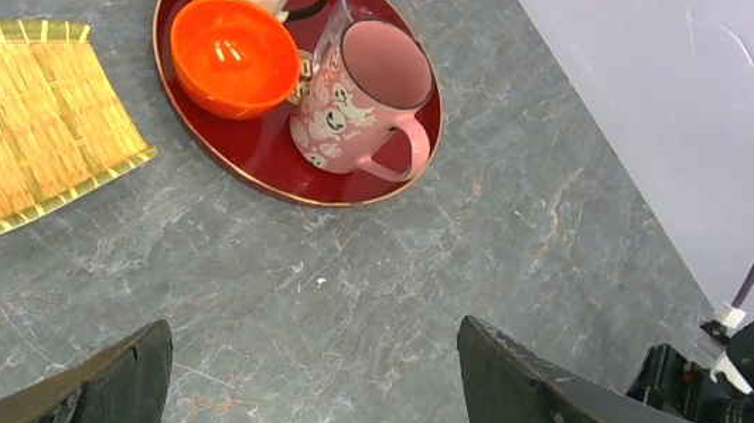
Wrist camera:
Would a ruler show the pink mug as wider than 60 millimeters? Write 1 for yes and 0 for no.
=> 1
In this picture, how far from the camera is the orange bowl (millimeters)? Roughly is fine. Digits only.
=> 491
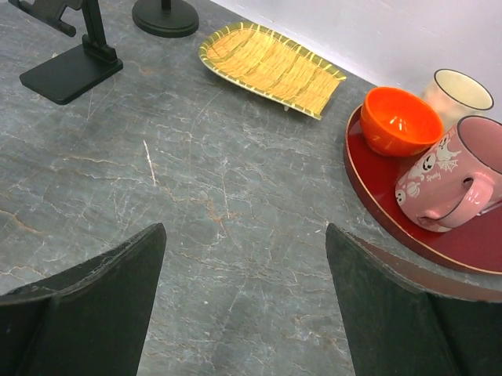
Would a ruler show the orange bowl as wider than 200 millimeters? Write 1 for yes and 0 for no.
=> 0
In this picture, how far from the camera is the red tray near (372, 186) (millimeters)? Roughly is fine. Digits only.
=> 398
